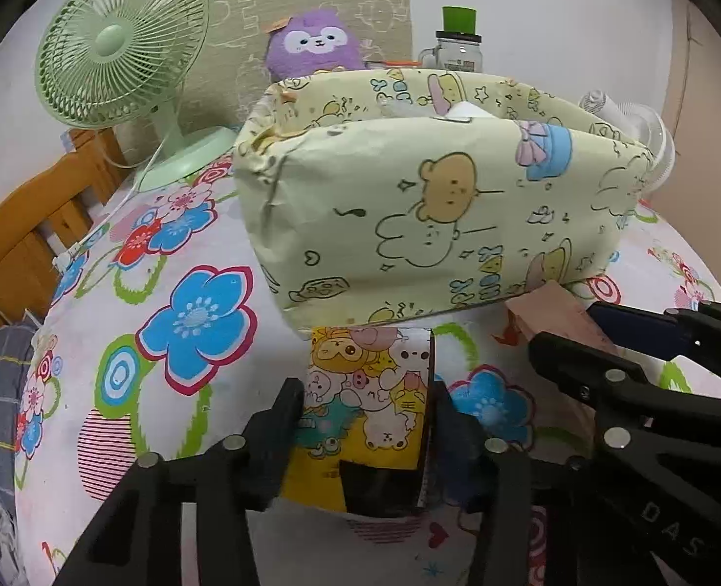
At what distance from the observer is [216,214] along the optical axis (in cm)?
23.7

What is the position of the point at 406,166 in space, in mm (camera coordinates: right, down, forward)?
(12, -35, 76)

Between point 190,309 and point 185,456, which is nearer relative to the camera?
point 185,456

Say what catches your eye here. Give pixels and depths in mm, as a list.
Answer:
- table (114, 309): 172 mm
- box (432, 221): 93 mm
- cartoon pack (363, 416): 97 mm

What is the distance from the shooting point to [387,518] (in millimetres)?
78

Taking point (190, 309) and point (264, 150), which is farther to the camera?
point (190, 309)

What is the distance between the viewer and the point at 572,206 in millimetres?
101

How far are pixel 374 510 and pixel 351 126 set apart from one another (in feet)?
0.376

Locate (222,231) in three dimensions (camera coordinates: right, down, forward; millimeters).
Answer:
(-110, -50, 219)

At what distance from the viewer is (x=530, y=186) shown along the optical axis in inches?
3.49

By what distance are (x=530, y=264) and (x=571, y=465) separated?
3.74 inches

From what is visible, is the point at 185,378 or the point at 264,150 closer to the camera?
the point at 264,150

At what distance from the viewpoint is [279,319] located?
157mm

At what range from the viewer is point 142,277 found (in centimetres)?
19.3

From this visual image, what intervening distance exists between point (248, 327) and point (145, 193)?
0.997ft

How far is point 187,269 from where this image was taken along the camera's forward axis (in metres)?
0.192

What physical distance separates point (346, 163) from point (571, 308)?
0.121 m

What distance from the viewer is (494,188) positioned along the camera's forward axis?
0.284 ft
